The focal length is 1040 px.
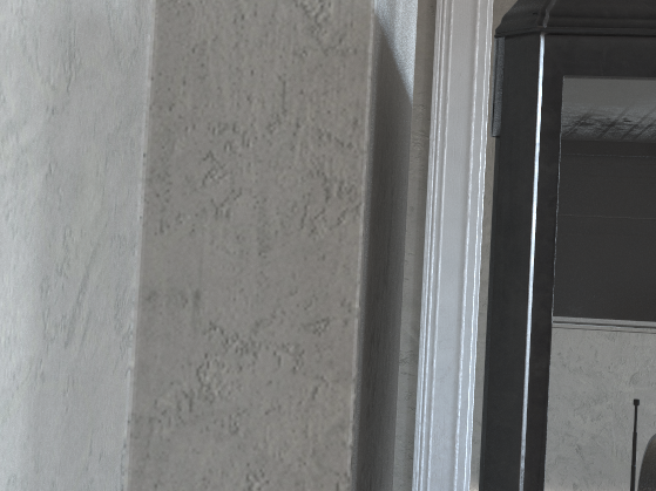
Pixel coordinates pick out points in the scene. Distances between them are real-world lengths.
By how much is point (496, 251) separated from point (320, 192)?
17 centimetres

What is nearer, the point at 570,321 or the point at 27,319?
the point at 27,319

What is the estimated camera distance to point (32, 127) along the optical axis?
0.69 metres

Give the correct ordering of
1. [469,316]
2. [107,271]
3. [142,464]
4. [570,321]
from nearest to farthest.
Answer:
[570,321] → [107,271] → [142,464] → [469,316]

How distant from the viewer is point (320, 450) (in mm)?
877

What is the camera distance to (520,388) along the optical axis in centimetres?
79

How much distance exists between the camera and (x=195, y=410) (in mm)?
895

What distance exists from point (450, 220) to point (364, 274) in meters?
3.01

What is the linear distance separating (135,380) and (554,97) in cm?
43

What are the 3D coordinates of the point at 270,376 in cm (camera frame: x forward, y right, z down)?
(89, -5, 11)

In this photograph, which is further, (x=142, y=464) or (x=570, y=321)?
(x=142, y=464)

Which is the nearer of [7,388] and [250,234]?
[7,388]

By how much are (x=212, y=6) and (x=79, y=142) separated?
208 millimetres

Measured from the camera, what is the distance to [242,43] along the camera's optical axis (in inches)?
35.5

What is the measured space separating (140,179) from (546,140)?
1.15 feet

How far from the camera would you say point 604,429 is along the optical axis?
78 cm

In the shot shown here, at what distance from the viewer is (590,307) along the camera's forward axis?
30.9 inches

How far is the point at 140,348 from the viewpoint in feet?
2.97

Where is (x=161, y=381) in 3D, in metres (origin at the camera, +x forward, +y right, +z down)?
(0.90, -0.14, 0.12)

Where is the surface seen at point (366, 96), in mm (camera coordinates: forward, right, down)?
(884, 33, -127)

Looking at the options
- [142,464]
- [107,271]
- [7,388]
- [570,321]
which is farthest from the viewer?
[142,464]

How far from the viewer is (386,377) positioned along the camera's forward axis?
3.80 ft

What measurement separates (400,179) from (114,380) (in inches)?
18.7
